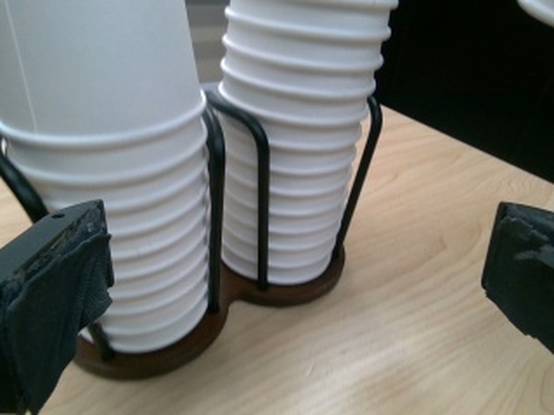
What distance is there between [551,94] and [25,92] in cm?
115.8

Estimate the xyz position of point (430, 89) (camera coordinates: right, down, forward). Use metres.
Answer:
(0.507, -0.394, 1.272)

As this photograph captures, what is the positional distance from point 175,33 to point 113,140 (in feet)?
0.16

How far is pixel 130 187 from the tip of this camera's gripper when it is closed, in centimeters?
7.0

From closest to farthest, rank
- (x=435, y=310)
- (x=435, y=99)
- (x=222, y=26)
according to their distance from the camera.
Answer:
(x=435, y=310), (x=435, y=99), (x=222, y=26)

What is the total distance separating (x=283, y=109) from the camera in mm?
187

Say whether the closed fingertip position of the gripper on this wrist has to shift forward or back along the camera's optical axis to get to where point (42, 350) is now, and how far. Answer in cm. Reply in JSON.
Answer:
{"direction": "back", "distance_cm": 4.8}

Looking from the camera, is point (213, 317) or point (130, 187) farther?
point (213, 317)

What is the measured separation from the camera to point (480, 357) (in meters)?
0.24

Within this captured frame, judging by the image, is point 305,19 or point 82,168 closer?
point 82,168

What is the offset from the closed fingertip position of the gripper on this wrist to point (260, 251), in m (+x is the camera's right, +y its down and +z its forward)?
(-0.014, 0.020, 0.119)

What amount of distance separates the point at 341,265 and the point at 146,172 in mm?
175

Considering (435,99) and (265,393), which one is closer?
(265,393)

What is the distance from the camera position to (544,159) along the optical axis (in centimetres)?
103.3

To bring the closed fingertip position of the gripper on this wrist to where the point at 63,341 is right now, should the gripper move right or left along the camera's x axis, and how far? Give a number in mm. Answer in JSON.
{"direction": "left", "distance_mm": 46}

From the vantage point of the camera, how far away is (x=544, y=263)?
78 mm

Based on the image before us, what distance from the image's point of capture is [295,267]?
0.814 ft

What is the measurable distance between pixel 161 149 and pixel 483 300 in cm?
25.1

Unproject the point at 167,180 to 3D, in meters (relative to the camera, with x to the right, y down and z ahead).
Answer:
(-0.046, -0.011, 0.154)

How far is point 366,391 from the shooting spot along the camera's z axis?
211 millimetres

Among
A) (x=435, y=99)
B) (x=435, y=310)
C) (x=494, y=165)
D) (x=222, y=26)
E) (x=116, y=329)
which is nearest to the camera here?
(x=116, y=329)

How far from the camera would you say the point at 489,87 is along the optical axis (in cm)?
109.4

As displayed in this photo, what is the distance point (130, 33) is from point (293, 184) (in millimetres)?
114

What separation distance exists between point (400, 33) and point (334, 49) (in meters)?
1.31

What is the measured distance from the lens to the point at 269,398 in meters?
0.20

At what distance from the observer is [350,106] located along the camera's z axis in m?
0.20

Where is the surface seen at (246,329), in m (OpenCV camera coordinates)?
(-0.020, 0.077, 0.237)
